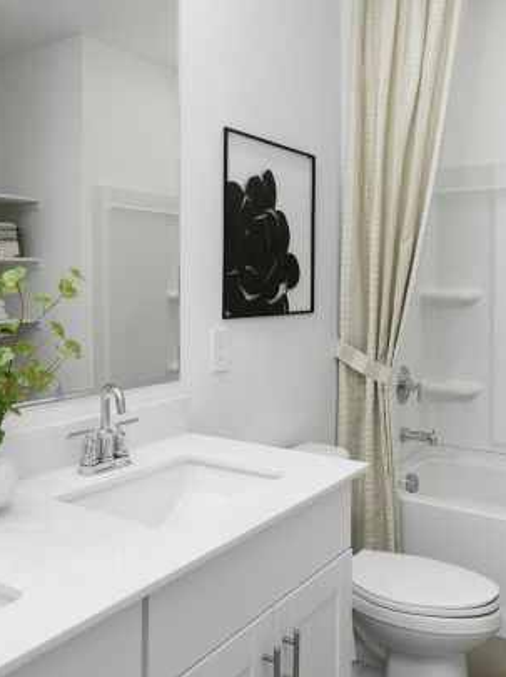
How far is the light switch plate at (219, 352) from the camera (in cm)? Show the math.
Edge pixels: (220, 326), (219, 373)
Actual size ≈ 14.0 cm
Size in pixels = √((220 − 219)² + (373 − 326)²) = 47 px
Focal length ≈ 680 px
Distance = focal length × actual size / size in pixels = 680 × 14.0 / 47 = 202.6 cm
